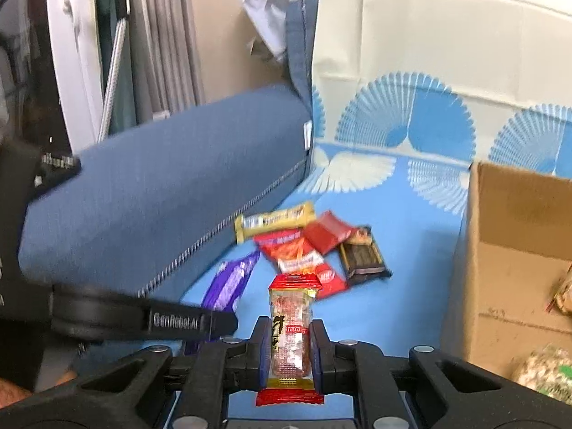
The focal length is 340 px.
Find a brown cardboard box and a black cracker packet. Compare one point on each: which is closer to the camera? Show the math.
Brown cardboard box: pixel (526, 223), depth ≈ 34.1 cm
Black cracker packet: pixel (361, 258), depth ≈ 39.5 cm
Compare the depths: 34.1 < 39.5
Closer: brown cardboard box
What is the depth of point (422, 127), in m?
0.591
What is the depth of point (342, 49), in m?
0.594
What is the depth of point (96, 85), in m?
0.855
